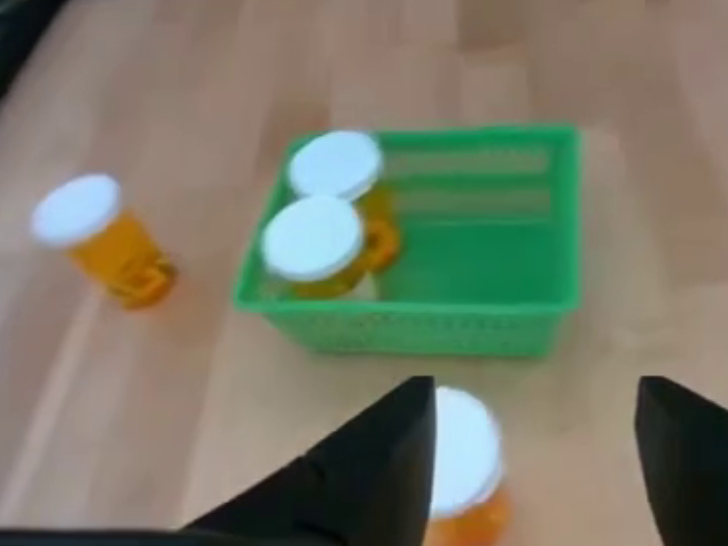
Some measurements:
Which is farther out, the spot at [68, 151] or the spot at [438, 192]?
the spot at [68, 151]
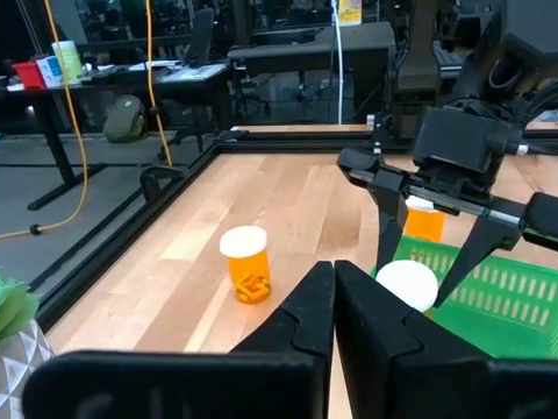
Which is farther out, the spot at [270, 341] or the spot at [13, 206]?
the spot at [13, 206]
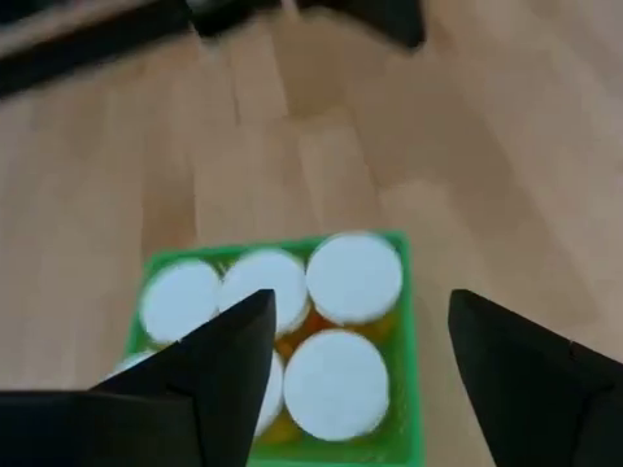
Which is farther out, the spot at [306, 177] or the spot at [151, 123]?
the spot at [151, 123]
